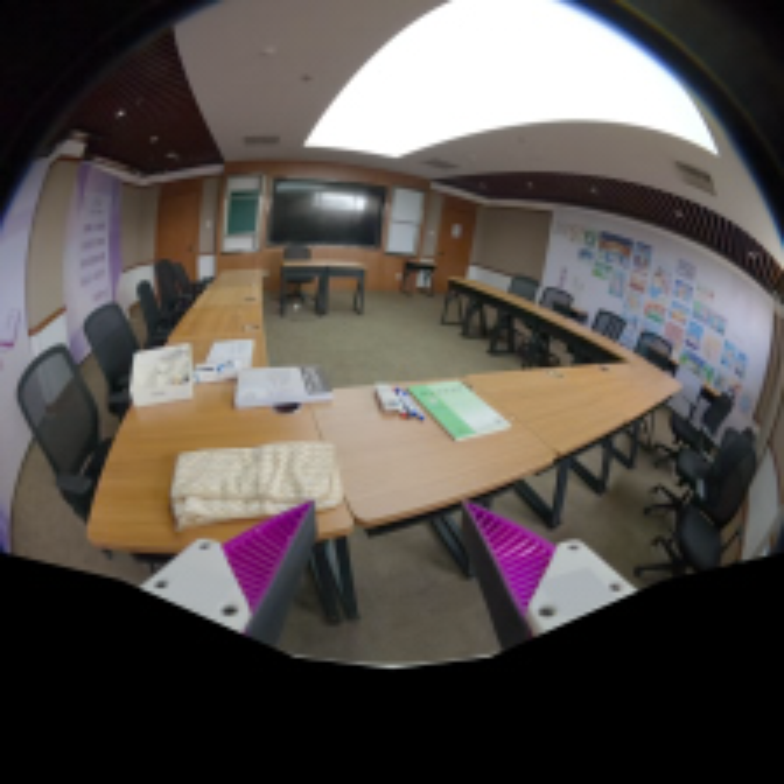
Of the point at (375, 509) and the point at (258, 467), the point at (375, 509) is lower.
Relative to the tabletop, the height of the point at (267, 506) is 2 cm.
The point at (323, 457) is 3 cm above the tabletop.
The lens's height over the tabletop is 47 cm.
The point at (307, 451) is 3 cm above the tabletop.
